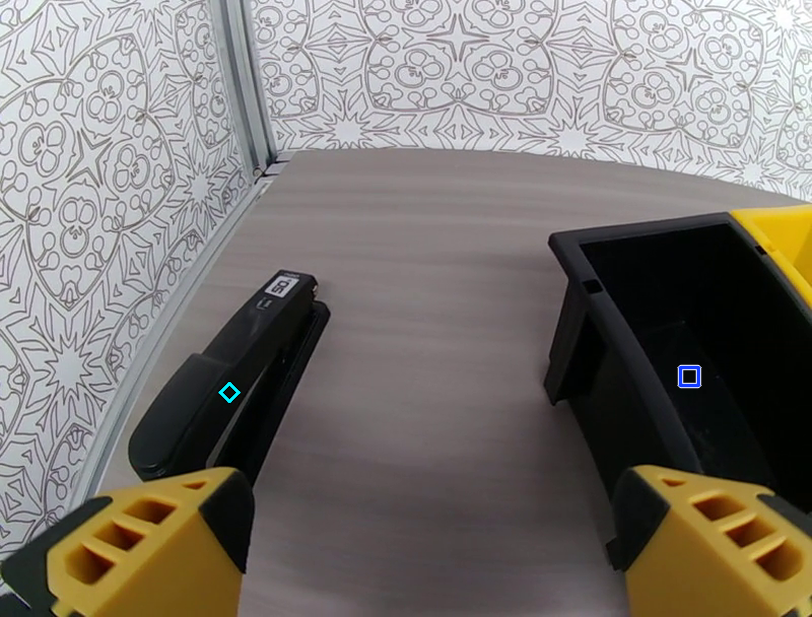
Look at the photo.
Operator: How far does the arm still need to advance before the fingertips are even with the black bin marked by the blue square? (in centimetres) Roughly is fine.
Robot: 10 cm
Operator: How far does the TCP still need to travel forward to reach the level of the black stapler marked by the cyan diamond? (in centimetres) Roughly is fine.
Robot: 7 cm
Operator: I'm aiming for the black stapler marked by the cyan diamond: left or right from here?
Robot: left
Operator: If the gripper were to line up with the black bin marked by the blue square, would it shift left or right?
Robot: right
